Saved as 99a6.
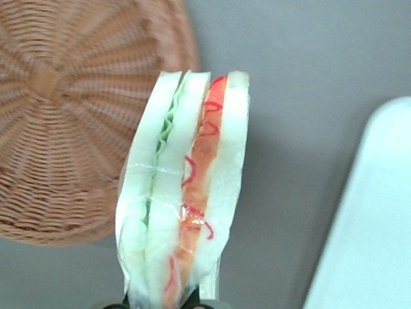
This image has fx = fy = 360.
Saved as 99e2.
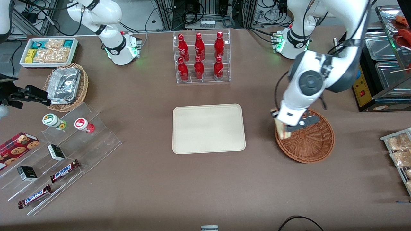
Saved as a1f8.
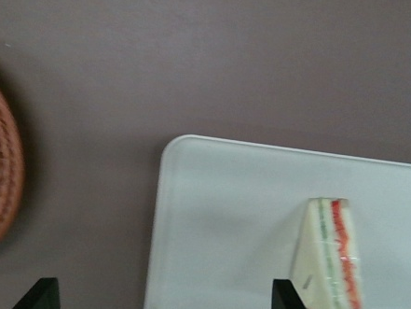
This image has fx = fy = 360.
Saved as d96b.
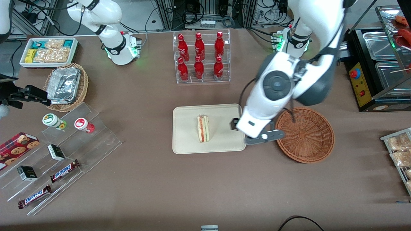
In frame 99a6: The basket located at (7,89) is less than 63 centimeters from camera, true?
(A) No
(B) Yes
(B)
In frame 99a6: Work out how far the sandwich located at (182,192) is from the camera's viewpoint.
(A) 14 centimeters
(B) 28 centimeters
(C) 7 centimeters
(A)
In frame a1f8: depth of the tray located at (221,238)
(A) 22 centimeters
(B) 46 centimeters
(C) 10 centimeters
(B)
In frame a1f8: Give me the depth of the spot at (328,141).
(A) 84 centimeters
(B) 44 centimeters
(B)
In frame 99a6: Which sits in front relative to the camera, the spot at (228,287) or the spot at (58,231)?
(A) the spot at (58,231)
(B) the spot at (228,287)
(A)
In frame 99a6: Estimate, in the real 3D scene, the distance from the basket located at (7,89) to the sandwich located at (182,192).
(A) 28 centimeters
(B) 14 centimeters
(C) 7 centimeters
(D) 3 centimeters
(A)
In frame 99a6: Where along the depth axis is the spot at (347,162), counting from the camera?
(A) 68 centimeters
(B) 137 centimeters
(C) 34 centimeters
(C)
